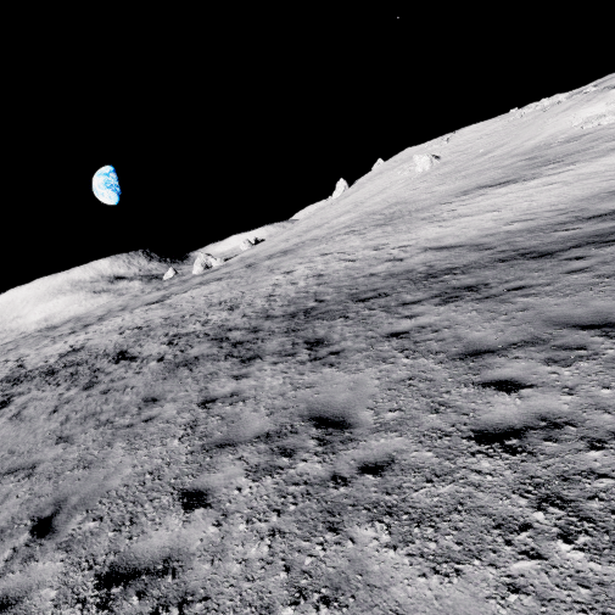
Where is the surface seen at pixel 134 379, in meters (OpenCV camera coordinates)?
(-5.26, 2.18, 12.46)

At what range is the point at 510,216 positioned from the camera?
16670 mm

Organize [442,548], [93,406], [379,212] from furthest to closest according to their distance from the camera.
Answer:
[379,212] > [93,406] > [442,548]

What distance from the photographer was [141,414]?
8.89m

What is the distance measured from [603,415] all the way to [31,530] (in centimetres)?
727

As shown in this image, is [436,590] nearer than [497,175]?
Yes

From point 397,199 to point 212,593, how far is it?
42089 mm

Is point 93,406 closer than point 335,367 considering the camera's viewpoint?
No

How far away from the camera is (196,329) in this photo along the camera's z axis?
17.7 m

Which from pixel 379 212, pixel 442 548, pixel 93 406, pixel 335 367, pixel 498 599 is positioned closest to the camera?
pixel 498 599

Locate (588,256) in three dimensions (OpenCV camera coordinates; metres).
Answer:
(6.49, -1.18, 8.49)

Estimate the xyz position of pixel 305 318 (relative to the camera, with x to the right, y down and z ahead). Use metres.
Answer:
(-0.04, 0.33, 12.43)

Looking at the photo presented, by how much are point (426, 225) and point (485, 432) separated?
772 inches

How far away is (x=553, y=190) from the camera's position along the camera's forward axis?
18.3m

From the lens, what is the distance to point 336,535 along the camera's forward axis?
3.56 meters

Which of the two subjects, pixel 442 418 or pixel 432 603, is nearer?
pixel 432 603

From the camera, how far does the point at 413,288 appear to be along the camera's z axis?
1134 cm

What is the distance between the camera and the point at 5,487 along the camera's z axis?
760 centimetres

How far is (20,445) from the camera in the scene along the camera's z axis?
9.94 m

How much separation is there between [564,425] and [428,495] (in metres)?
1.57

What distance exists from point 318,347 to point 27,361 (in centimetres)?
2921

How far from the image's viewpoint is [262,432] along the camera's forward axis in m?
5.99

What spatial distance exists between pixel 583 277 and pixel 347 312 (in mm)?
5882
